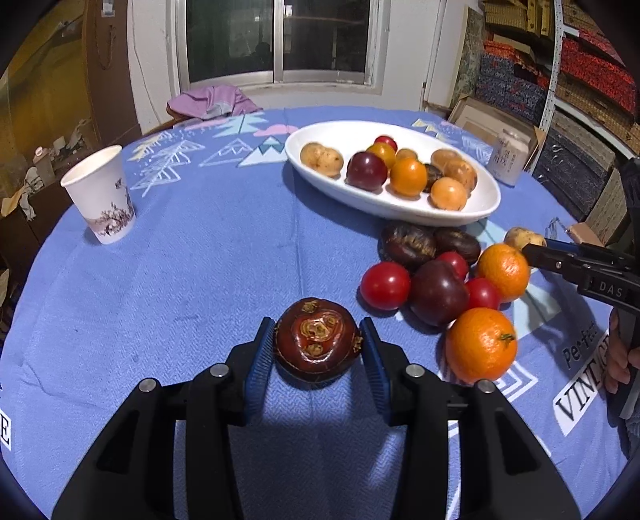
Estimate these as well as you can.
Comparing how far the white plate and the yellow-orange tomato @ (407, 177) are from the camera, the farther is the white plate.
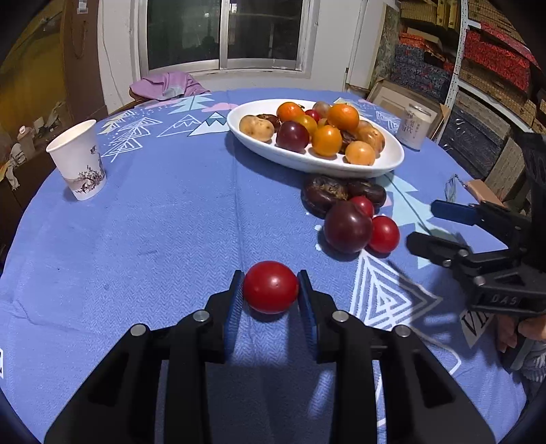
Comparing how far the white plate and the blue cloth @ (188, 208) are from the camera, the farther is the white plate.
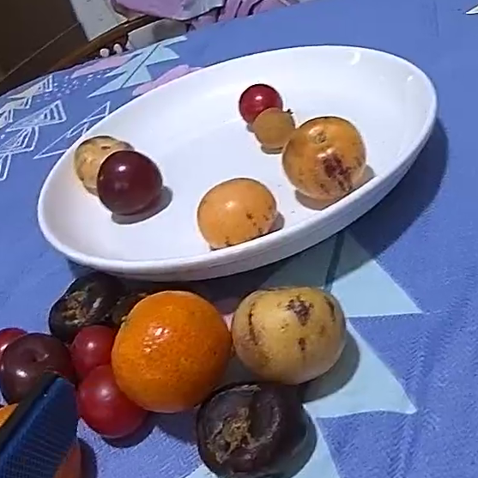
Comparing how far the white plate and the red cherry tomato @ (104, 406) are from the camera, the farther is the white plate.
